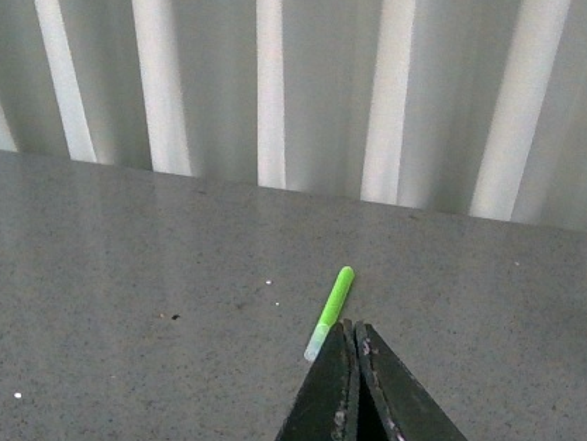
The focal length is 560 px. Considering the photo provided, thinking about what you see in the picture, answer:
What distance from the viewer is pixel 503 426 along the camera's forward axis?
1.435 feet

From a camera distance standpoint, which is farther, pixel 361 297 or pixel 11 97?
pixel 11 97

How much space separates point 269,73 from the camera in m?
0.671

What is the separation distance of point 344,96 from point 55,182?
40.3 centimetres

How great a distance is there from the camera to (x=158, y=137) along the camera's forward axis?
30.16 inches

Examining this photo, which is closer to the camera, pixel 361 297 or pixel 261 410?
pixel 261 410

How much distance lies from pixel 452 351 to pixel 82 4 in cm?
59.8

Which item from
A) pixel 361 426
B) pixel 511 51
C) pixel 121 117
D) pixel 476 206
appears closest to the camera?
pixel 361 426

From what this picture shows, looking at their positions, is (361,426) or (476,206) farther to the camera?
(476,206)

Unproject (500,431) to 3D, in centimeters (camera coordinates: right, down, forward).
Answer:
(16.1, 16.4, 43.3)

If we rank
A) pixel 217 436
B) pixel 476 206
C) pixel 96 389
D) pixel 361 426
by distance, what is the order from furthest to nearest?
pixel 476 206 → pixel 96 389 → pixel 217 436 → pixel 361 426

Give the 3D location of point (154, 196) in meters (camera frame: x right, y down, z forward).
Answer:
(-0.182, -0.031, 0.734)

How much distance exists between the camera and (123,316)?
53.0 cm

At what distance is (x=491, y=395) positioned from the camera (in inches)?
18.28

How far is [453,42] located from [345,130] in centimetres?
17.1

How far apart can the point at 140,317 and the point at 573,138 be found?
20.86 inches

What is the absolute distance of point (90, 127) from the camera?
780mm

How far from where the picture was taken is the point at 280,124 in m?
0.701

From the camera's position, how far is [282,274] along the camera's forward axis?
59.7 cm

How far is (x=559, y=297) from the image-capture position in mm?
582

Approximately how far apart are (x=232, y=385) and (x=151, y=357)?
0.079 metres

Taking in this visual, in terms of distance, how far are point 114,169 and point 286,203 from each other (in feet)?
0.851

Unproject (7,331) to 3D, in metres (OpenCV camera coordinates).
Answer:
(-0.259, 0.101, 0.505)
